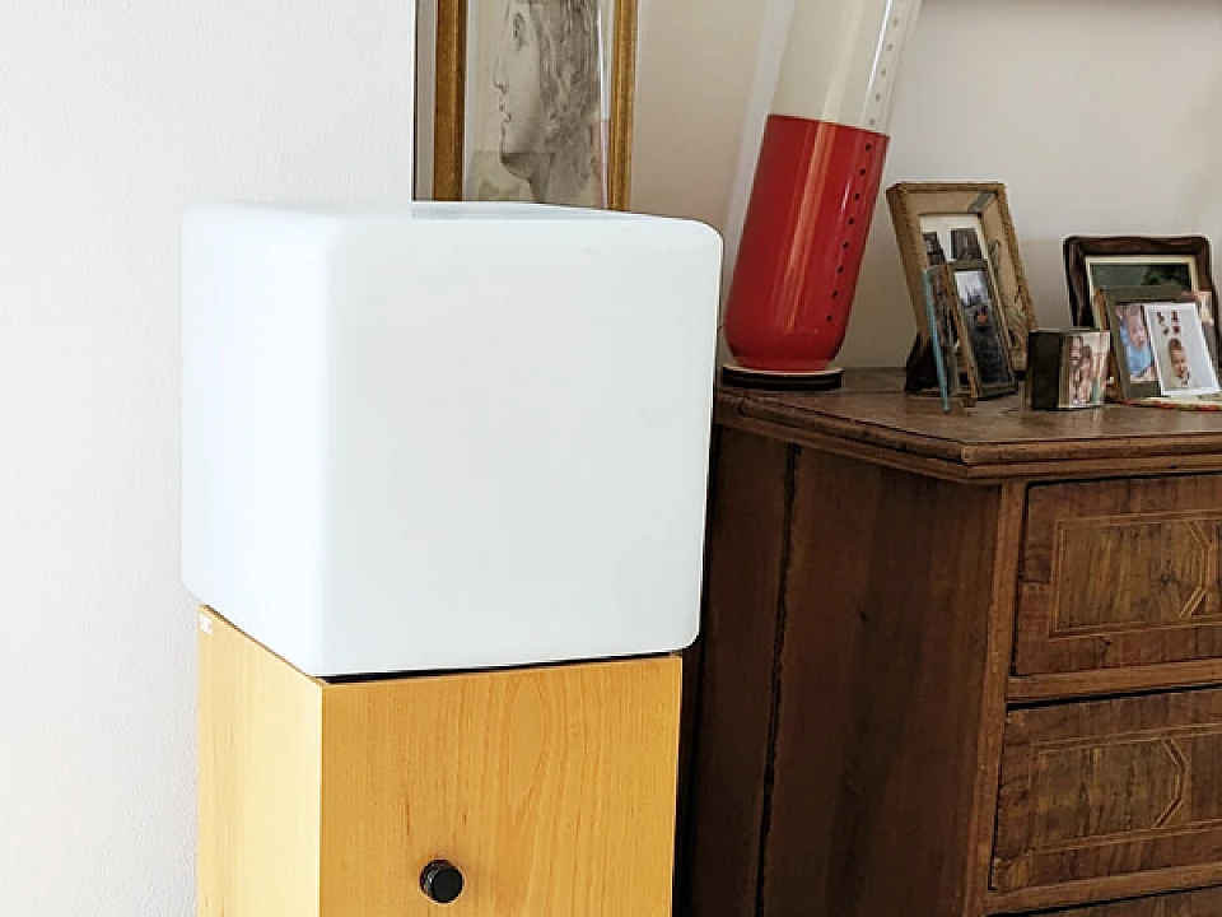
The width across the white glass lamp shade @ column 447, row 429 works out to 0.25 m.
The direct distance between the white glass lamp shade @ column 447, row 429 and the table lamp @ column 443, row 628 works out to 0.11 m.
